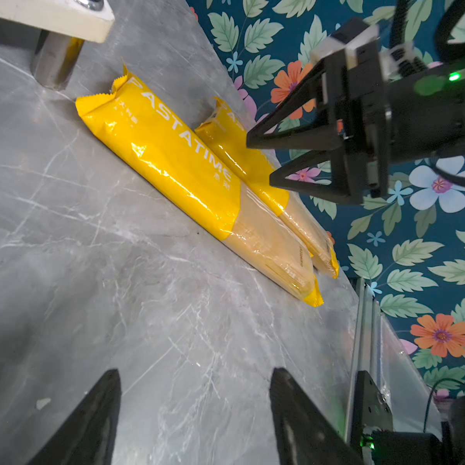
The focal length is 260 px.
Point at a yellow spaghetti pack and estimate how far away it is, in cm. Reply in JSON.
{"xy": [126, 117], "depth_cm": 20.1}
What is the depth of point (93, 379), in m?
0.142
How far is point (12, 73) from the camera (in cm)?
17.9
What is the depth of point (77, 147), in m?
0.191
